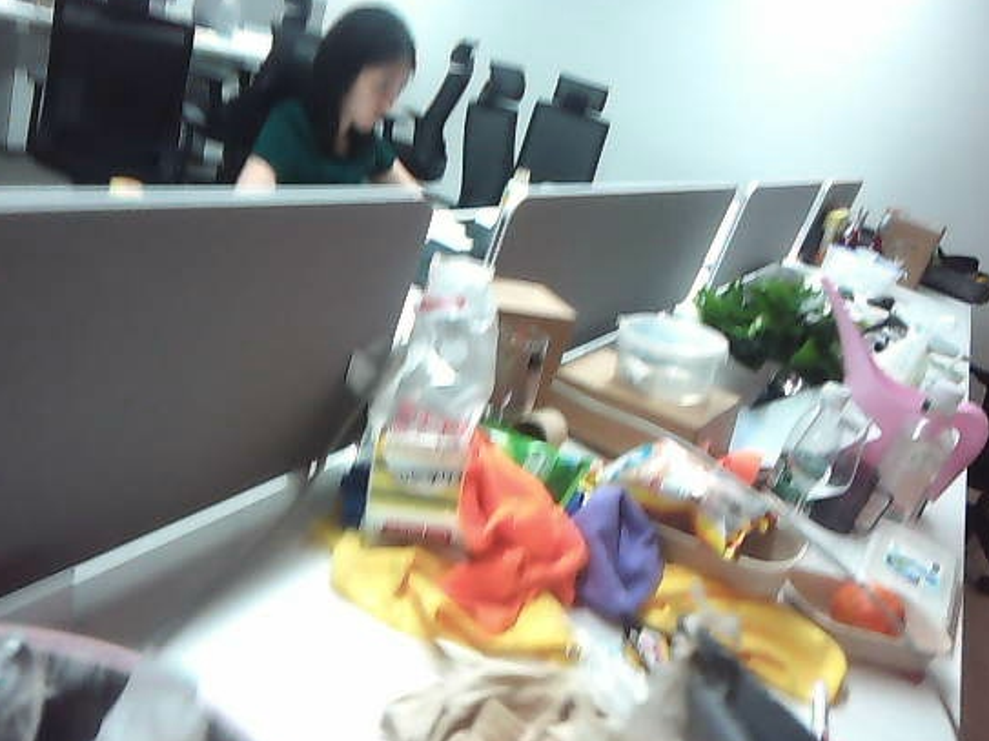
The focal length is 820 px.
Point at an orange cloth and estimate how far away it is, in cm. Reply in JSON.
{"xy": [527, 548], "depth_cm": 83.1}
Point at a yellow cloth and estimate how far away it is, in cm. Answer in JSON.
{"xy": [392, 581], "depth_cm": 79.5}
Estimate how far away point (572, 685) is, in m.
0.748
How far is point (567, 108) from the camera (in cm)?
455.7
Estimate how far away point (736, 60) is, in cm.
407.0
